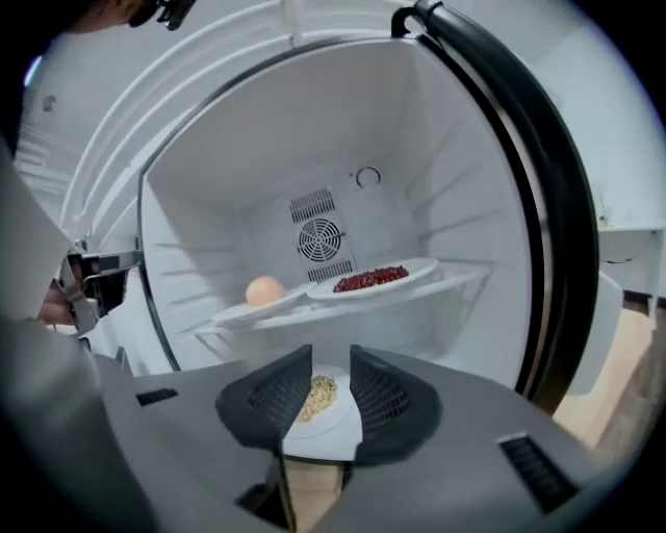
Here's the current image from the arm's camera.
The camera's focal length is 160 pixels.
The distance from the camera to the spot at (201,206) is 22 centimetres.
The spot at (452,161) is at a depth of 11 centimetres.
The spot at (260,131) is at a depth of 15 centimetres.
